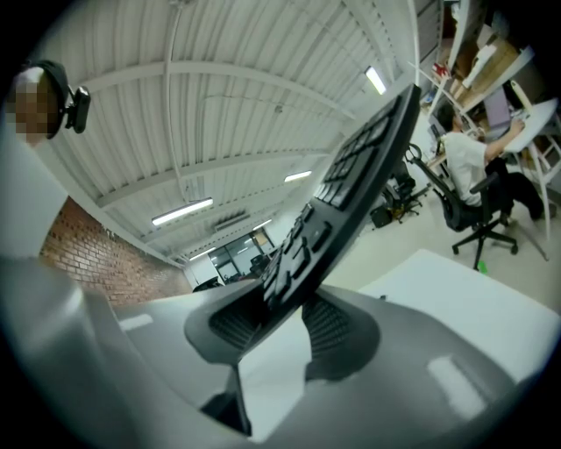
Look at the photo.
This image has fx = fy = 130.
Given the point at [240, 184] and the point at [188, 275], return the one farther from the camera. Answer: The point at [188, 275]
Report the depth value at the point at [389, 226]. I need it in metres. Answer: About 2.41 m
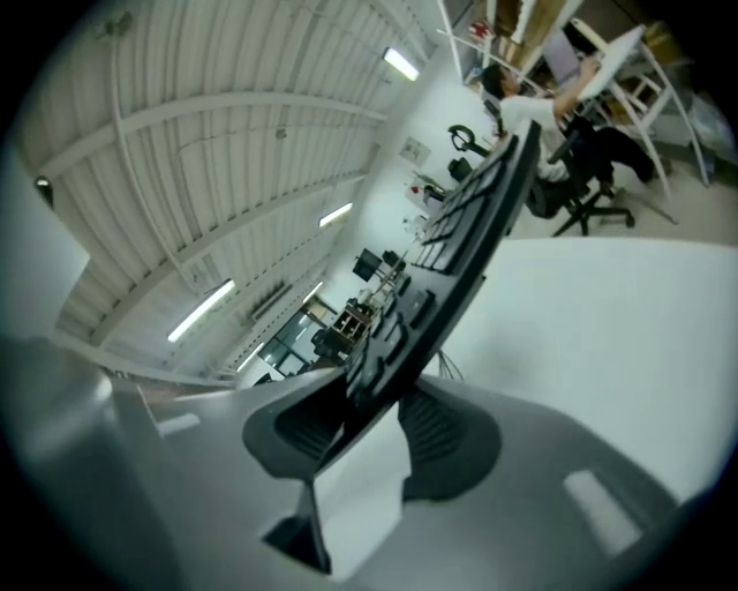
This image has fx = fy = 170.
Given the point at [328, 349] and the point at [307, 341], return the one farther from the camera. Answer: The point at [307, 341]
Report the depth value at the point at [238, 293]. I need it in metres. Answer: About 2.96 m
